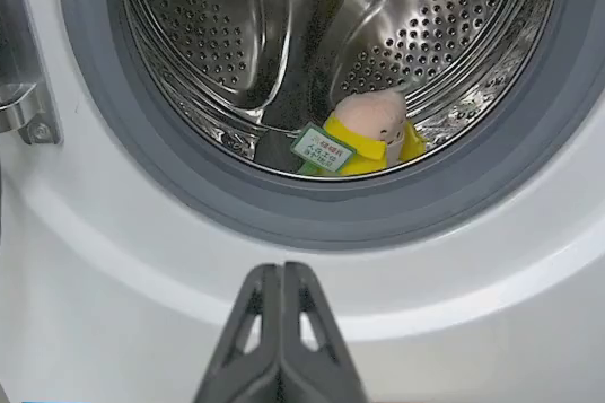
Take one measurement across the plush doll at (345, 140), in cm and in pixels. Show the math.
True span: about 10.6 cm
Edges: (302, 156), (407, 117)
Apparent span = sqrt((407 - 302)^2 + (156 - 117)^2) = 112 px
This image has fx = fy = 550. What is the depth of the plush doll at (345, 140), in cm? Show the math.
Depth = focal length * true span / apparent span = 550 * 10.6 / 112 = 52.1 cm
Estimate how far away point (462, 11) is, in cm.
65.4
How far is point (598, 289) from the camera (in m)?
0.417
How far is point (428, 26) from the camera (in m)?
0.670
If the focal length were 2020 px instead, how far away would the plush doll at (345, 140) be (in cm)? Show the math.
Depth = focal length * true span / apparent span = 2020 * 10.6 / 112 = 191.2 cm
